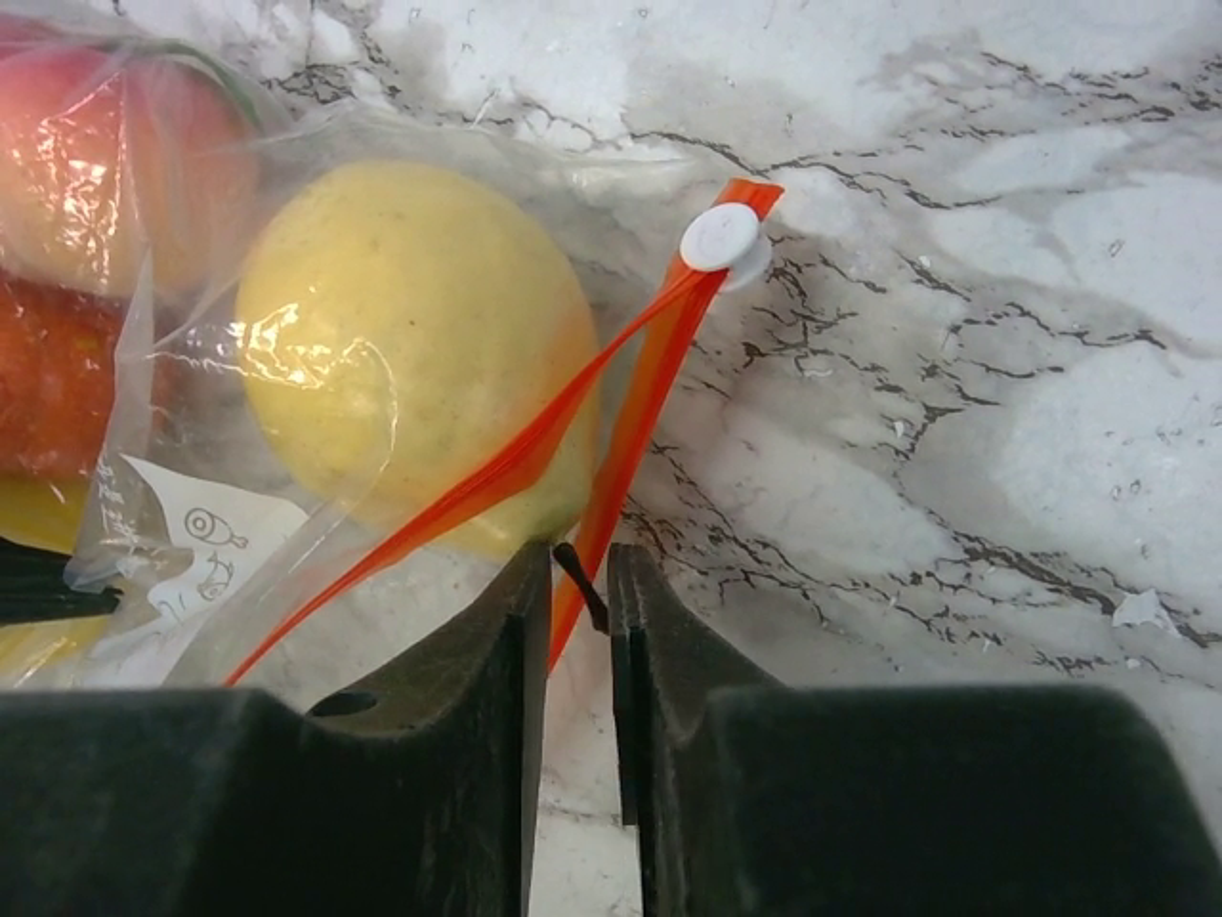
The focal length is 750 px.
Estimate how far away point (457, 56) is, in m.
0.207
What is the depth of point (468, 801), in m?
0.057
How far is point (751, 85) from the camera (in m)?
0.172
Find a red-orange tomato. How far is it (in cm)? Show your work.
Position in the image: (58, 333)
Opposite edges: (61, 289), (61, 478)
Apparent size = 478 − 289 = 189 px
Physical size ≈ 5.1 cm
Depth = focal length × physical size / apparent size = 750 × 5.1 / 189 = 20.2 cm
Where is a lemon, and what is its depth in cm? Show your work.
Position in the image: (413, 316)
Opposite edges: (271, 448), (514, 205)
Apparent size = √((514 − 271)² + (448 − 205)²) = 344 px
Physical size ≈ 6.7 cm
Depth = focal length × physical size / apparent size = 750 × 6.7 / 344 = 14.6 cm
